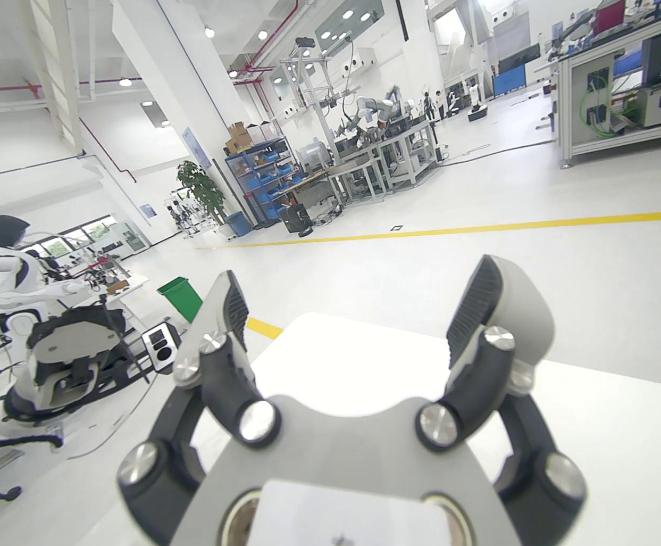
Prompt: Tell me the distance from the camera to pixel <227, 239>. Tell me briefly.
Response: It's roughly 573 cm from the lens.

Prompt: Find the distance between pixel <226, 18> and the camera. Tell me briefly.
Response: Around 489 cm.

Prompt: From the camera, how far is pixel <180, 241>? Tell me briefly.
Response: 651 cm.

Prompt: What's the spatial distance between pixel <293, 393> and pixel <227, 239>? Tell me briefly.
Response: Just about 583 cm.

Prompt: Can you tell if pixel <418, 388> is closer to the camera than pixel <485, 223>? Yes or no?
Response: yes

